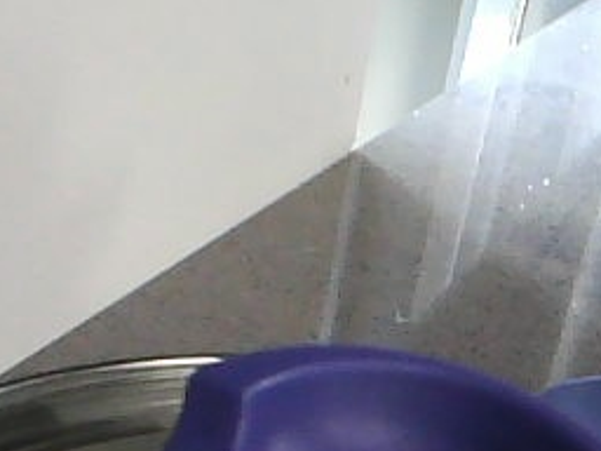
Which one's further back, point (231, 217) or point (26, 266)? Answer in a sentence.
Point (231, 217) is further away.
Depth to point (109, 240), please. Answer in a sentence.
It's roughly 59.2 cm from the lens.
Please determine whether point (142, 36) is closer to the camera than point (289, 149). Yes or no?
yes
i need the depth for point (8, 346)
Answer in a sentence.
Its depth is about 55.0 cm.
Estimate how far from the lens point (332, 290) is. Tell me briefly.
Approximately 66.1 cm.
